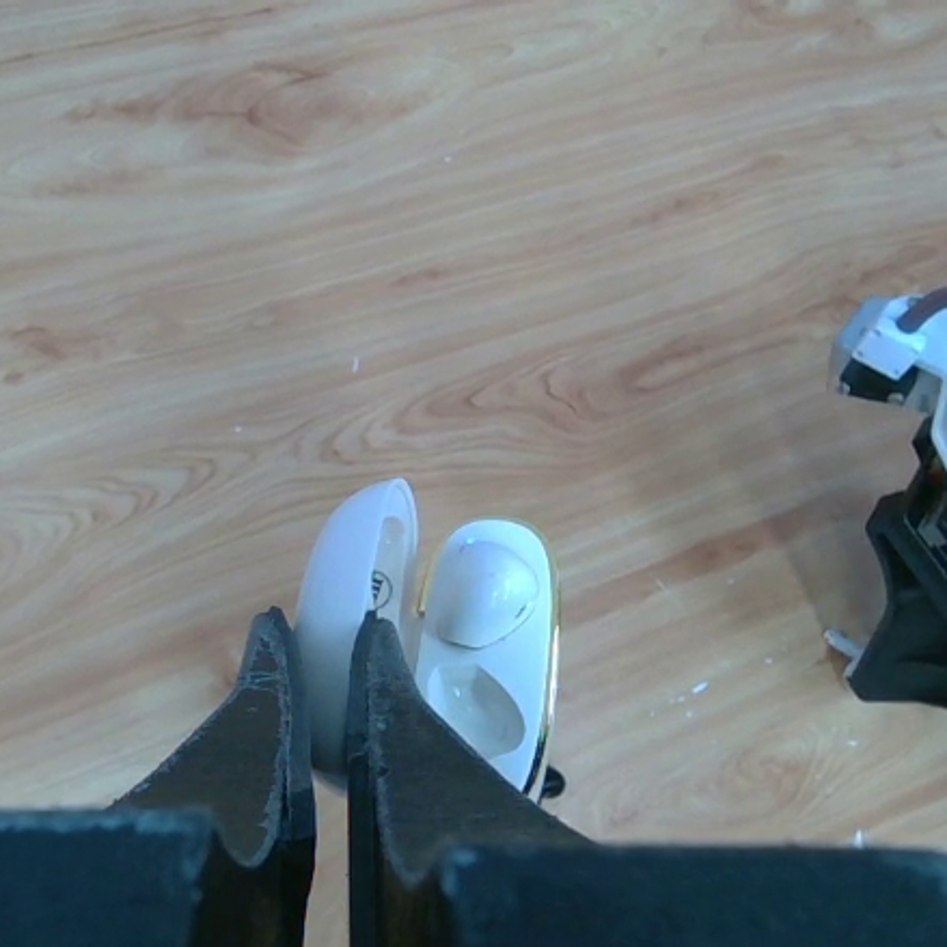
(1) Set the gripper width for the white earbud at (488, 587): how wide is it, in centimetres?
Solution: around 1.6 centimetres
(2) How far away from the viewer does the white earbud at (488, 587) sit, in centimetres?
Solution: around 15.3 centimetres
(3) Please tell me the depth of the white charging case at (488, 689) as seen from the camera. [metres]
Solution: around 0.148 metres
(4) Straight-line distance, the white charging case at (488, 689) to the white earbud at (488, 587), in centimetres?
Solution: around 1.6 centimetres
